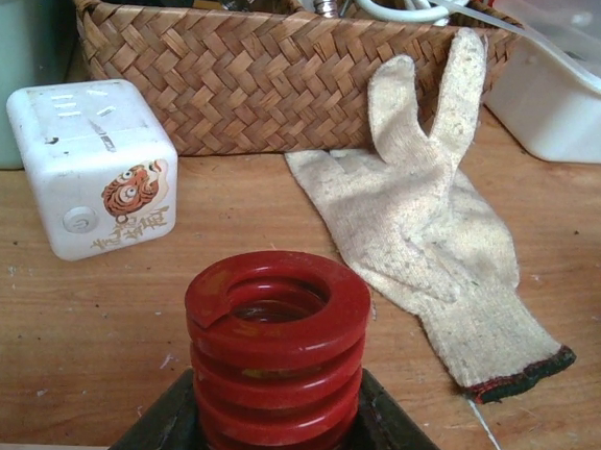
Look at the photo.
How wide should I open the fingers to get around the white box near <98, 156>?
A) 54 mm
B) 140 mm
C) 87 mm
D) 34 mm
A)
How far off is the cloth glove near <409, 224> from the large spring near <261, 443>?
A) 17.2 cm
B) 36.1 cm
A)
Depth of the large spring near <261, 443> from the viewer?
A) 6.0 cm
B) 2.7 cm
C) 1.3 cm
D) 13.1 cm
A)
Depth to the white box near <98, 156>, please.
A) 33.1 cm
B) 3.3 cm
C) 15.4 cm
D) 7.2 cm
C)
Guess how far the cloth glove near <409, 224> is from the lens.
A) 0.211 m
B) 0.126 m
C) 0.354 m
A)
